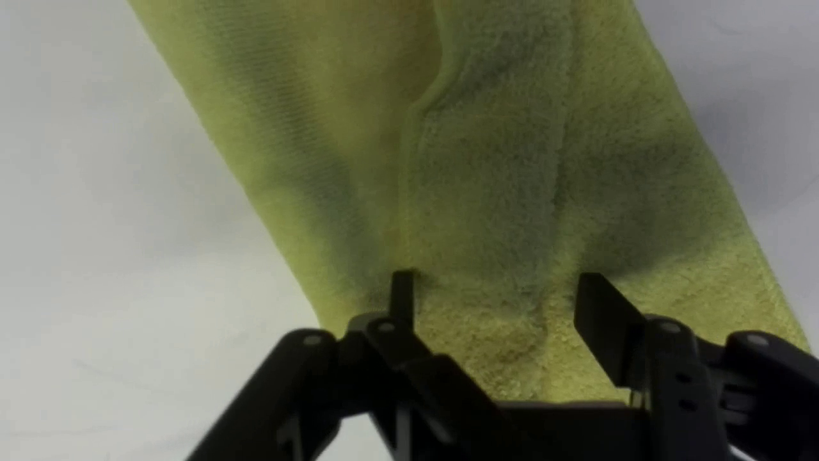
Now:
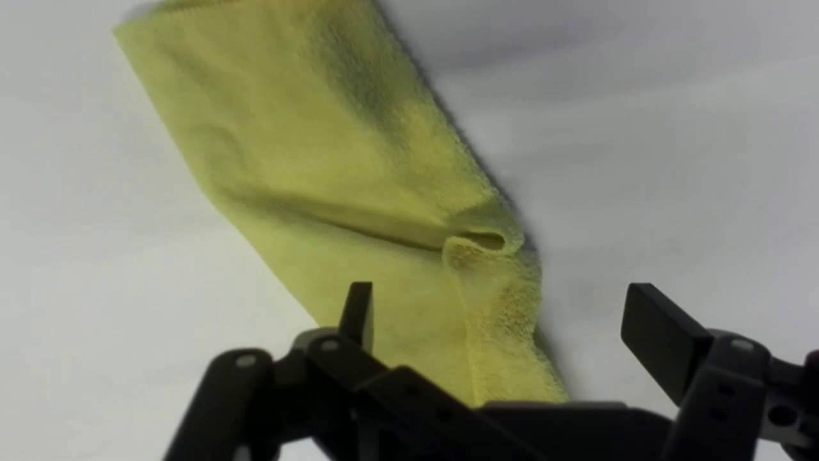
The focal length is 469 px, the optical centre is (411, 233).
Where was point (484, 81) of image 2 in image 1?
out of view
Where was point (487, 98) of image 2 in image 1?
out of view
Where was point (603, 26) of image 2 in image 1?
out of view
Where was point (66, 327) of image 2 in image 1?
[16, 299]
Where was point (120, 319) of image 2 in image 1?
[85, 271]
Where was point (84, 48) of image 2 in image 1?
out of view
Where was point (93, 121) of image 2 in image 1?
out of view
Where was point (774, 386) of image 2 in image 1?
on the gripper
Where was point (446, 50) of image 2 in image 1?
out of view
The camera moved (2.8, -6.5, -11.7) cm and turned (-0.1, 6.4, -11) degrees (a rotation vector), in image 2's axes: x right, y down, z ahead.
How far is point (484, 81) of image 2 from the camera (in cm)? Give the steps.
Match in image 1: out of view, so can't triangulate
Depth ≈ 24.3 cm
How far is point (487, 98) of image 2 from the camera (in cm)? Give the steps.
Match in image 1: out of view, so can't triangulate
Depth ≈ 24.6 cm
